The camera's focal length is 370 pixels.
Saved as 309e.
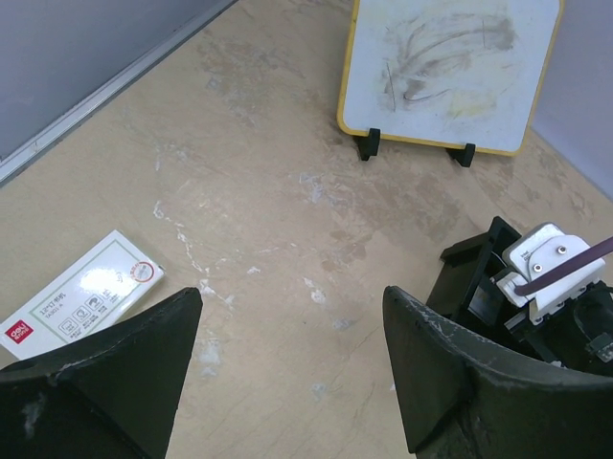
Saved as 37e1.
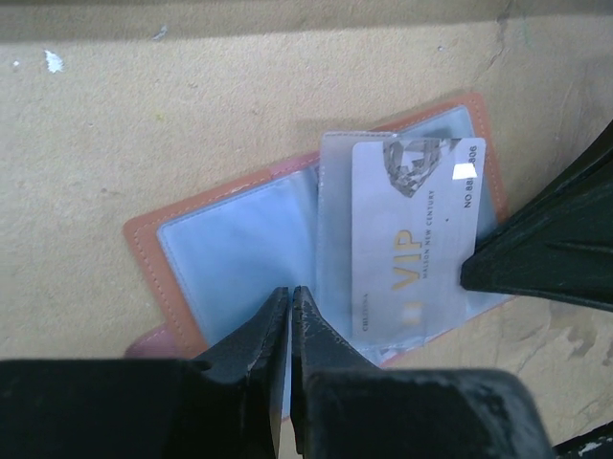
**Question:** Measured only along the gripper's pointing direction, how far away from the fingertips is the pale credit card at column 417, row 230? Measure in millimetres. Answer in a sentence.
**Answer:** The remaining forward travel before the fingers are even with the pale credit card at column 417, row 230 is 21 mm.

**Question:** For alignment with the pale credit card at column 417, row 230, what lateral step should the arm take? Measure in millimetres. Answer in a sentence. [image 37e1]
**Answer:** In the left-right direction, the pale credit card at column 417, row 230 is displaced from the claw by 51 mm to the right.

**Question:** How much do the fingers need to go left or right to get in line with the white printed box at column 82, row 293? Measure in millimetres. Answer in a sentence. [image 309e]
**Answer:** For the fingers to line up with the white printed box at column 82, row 293, the hand should shift 168 mm to the left.

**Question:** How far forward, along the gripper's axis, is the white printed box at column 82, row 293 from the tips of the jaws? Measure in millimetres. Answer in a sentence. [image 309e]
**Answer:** The approach-axis offset between the TCP and the white printed box at column 82, row 293 is 78 mm.

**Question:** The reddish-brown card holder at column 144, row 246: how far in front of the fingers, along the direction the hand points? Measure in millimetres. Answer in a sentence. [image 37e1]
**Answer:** The fingertips would come level with the reddish-brown card holder at column 144, row 246 after a forward move of 10 mm.

